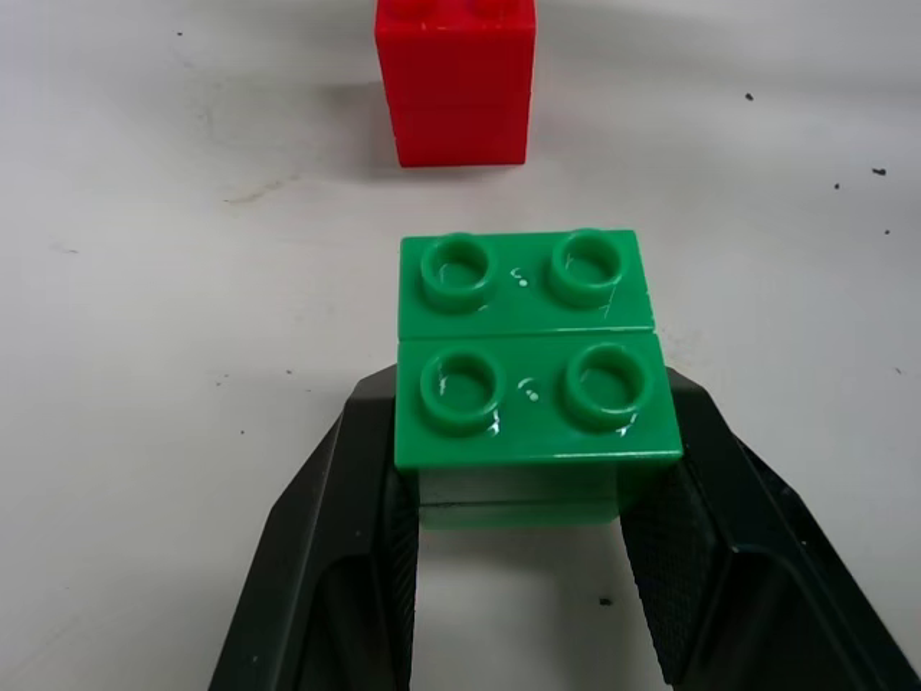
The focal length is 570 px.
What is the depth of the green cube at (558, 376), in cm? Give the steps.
Actual span ~ 3.4 cm
Edge pixels: (397, 383), (665, 372)
Span in pixels = sqrt((665 - 397)**2 + (383 - 372)**2) = 268 px
Distance from the camera = focal length * actual span / span in pixels = 570 * 3.4 / 268 = 7.2 cm
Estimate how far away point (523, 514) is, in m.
0.087
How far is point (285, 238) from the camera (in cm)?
12.8
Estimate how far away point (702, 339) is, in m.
0.111
